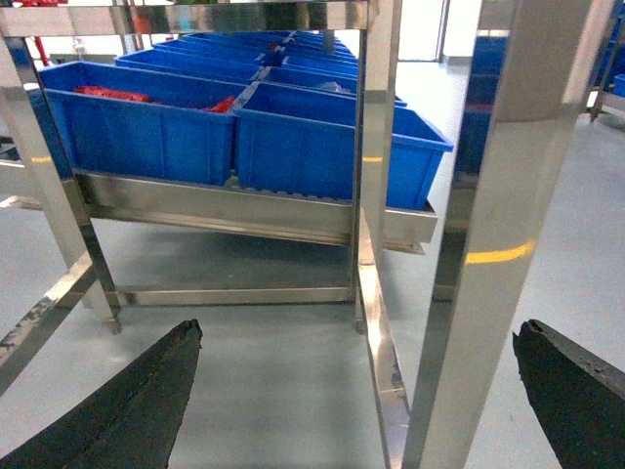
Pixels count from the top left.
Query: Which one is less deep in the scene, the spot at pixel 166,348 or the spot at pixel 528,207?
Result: the spot at pixel 166,348
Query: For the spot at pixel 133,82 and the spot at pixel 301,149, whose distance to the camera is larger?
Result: the spot at pixel 133,82
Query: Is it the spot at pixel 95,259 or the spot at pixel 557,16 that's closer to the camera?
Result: the spot at pixel 557,16
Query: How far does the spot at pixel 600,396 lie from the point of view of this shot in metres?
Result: roughly 0.071m
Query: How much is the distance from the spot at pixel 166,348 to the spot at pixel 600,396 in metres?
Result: roughly 0.087m
